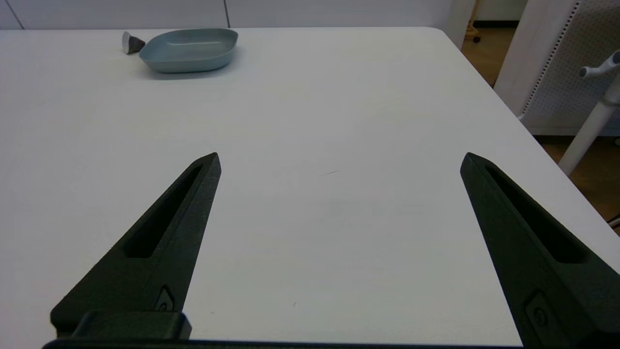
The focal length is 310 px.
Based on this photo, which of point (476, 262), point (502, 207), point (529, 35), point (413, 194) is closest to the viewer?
point (502, 207)

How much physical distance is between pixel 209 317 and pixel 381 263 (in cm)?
14.6

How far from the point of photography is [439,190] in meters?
0.320

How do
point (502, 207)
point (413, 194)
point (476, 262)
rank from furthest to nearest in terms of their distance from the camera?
point (413, 194)
point (476, 262)
point (502, 207)

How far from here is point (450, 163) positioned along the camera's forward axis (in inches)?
13.59

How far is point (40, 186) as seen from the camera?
325 mm

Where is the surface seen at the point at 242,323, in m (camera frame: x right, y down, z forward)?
(-0.052, 0.112, 0.239)

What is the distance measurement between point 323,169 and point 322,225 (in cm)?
7.1

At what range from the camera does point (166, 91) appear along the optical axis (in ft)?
1.454

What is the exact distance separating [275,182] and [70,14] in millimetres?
579

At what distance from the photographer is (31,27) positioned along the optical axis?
607mm

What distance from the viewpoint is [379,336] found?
231 millimetres

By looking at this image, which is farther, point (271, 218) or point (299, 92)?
point (299, 92)

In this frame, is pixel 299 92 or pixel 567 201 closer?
pixel 567 201

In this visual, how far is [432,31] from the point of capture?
58.5 cm

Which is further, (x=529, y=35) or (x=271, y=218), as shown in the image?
(x=529, y=35)

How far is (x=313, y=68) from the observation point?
49.0cm

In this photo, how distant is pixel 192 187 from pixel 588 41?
1472 mm

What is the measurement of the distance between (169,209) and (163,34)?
54.2cm

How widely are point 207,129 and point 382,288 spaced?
0.271 metres

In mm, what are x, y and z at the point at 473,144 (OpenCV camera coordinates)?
(191, -37, 366)

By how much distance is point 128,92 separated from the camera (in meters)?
0.442

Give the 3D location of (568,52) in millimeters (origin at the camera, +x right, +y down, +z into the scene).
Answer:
(927, -444, 1115)
